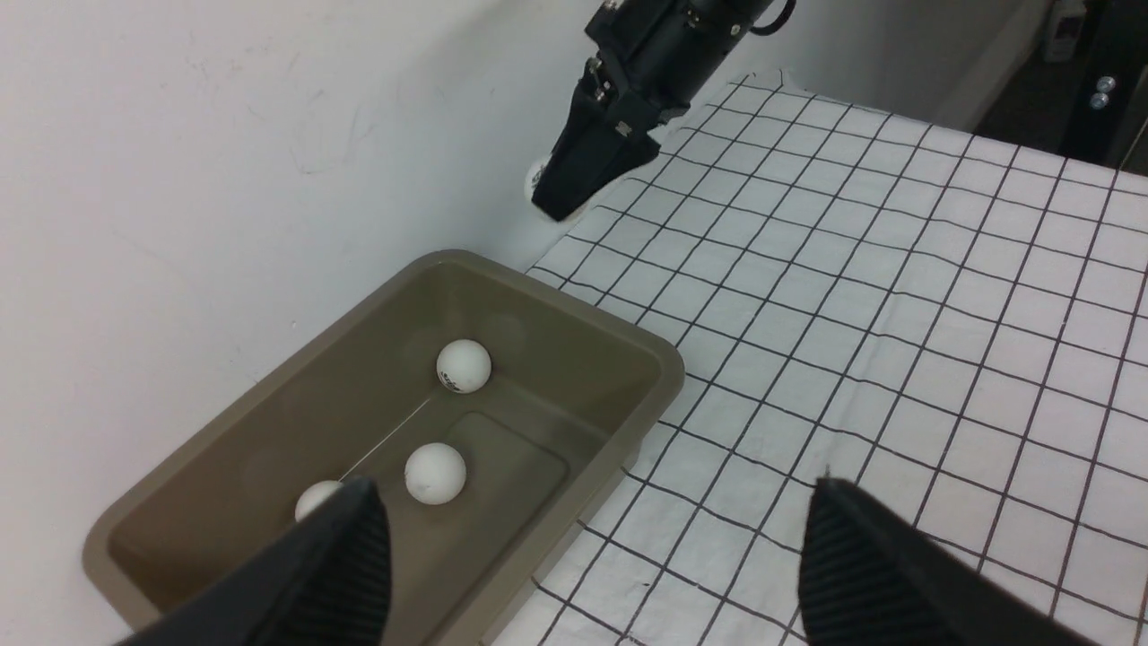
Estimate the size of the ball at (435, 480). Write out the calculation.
Actual size ≈ 3.9 cm
Edge pixels: (435, 443), (435, 504)
Size in the image = 504 - 443 = 61 px
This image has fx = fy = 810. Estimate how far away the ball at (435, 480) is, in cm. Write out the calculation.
Depth = focal length · actual size / size in the image = 810 · 3.9 / 61 = 51.8 cm
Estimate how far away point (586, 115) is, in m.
0.432
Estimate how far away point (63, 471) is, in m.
0.433
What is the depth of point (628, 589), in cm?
49.2
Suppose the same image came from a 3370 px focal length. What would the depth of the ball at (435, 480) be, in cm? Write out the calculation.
Depth = focal length · actual size / size in the image = 3370 · 3.9 / 61 = 215.5 cm
